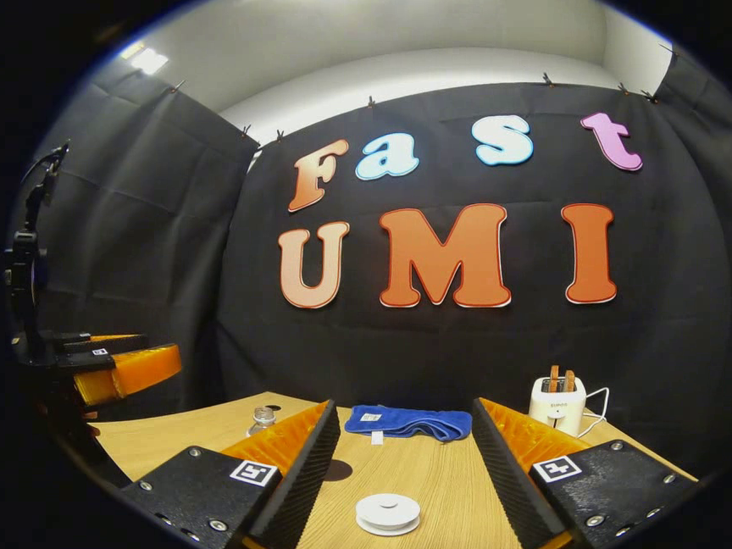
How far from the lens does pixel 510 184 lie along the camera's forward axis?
67.1cm

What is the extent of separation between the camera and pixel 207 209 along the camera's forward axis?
3.623ft

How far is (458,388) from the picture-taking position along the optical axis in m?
0.655

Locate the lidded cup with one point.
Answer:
(387,514)

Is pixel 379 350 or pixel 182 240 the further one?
pixel 182 240

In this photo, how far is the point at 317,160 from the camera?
1.132 metres

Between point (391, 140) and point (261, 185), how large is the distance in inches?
28.17

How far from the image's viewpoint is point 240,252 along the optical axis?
1137 millimetres

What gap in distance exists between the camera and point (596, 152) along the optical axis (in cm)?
53.6

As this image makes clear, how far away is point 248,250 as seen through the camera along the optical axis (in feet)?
3.659

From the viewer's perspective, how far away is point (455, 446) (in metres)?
0.484

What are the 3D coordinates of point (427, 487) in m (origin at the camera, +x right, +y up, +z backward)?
(0.091, -0.430, -0.324)

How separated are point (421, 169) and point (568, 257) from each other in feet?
1.883

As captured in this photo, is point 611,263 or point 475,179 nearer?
point 611,263

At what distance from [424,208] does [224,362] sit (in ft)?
3.489

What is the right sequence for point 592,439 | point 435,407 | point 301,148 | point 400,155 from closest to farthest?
point 592,439 < point 435,407 < point 400,155 < point 301,148

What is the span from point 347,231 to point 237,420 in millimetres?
776

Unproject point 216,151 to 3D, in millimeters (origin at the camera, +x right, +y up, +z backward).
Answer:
(-867, 783, -1192)
